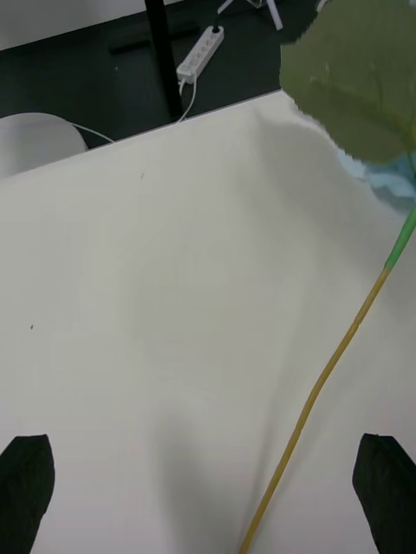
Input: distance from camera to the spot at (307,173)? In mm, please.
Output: 214 mm
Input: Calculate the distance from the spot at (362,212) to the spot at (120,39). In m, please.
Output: 1.497 m
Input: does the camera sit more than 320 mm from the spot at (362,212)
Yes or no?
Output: no
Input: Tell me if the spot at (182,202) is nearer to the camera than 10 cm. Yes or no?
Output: no
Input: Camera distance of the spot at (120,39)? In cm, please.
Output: 131.8 cm
